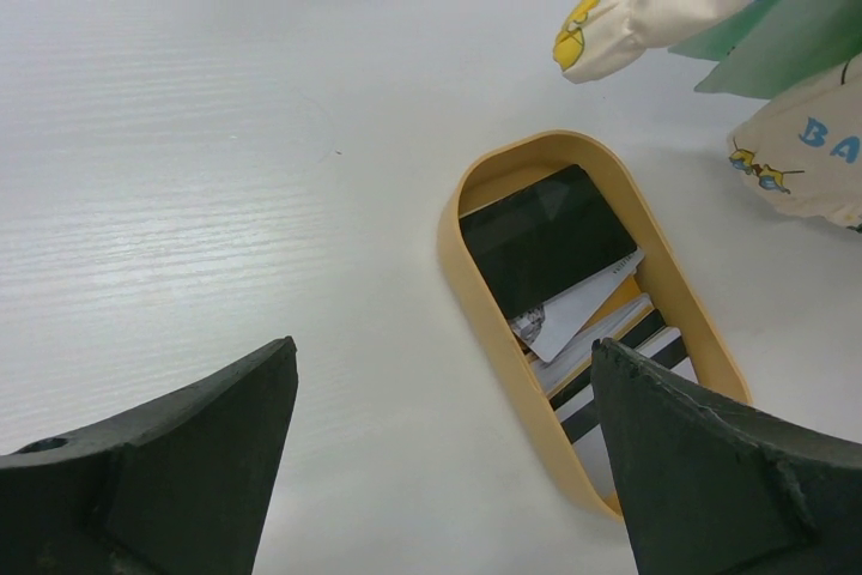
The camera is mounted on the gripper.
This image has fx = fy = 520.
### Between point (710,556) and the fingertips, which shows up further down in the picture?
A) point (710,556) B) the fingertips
A

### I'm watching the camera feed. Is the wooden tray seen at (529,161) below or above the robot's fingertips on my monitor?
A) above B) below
A

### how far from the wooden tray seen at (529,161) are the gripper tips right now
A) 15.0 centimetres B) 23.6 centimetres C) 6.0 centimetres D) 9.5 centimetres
A

